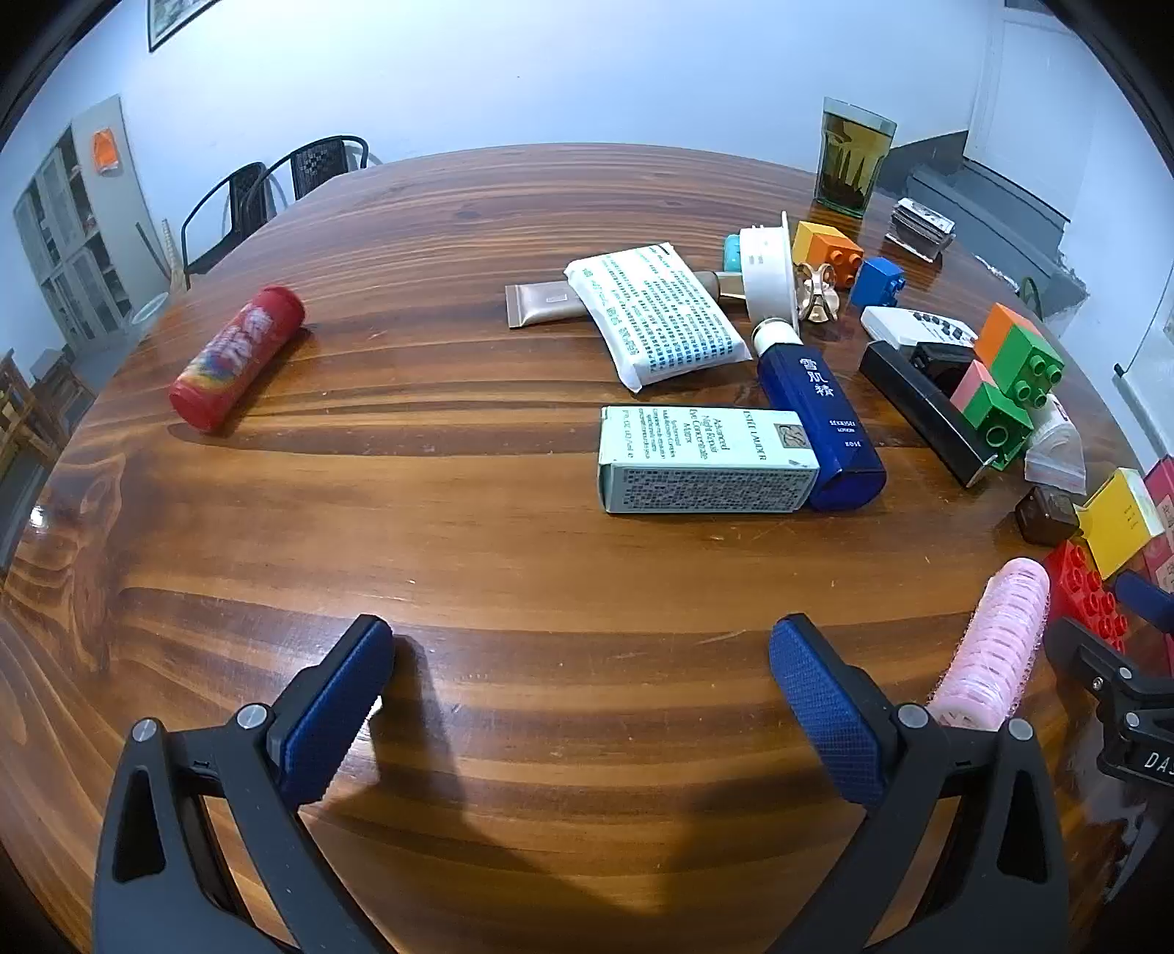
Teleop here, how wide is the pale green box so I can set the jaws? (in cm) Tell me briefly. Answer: About 3.2 centimetres.
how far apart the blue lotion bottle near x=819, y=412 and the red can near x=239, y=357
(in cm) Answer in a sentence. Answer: The distance is about 25.3 centimetres.
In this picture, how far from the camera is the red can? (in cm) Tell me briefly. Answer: Estimated at 16.7 centimetres.
